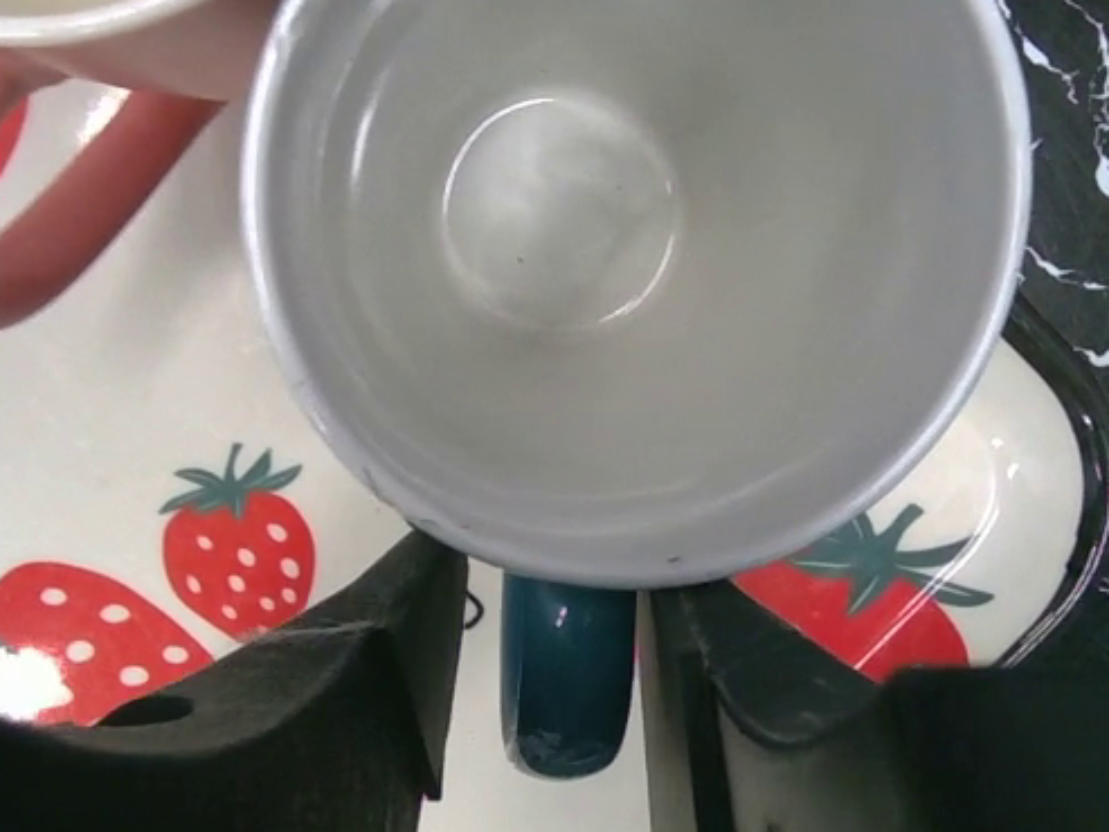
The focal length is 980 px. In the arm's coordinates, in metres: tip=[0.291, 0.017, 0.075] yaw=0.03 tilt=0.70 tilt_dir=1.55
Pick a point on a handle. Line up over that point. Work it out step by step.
Handle: at (565, 624)
Where the gripper would land: (546, 536)
Offset right in the image ≈ 0.002 m
Offset up in the image ≈ -0.006 m
Image right, in the arm's axes = (cos(yaw), sin(yaw)) = (cos(0.03), sin(0.03)) = (1.000, 0.030)
Image up, in the arm's axes = (-sin(yaw), cos(yaw)) = (-0.030, 1.000)
Move = offset right × image right + offset up × image up = 0.002 × (1.000, 0.030) + (-0.006) × (-0.030, 1.000) = (0.002, -0.006) m
Goal = tip + move = (0.291, 0.017) + (0.002, -0.006) = (0.293, 0.011) m
Length of the move = √(0.002² + (-0.006)²) = 0.006 m
Lined up to begin with (within 0.02 m)? 0.006 < 0.02, so yes
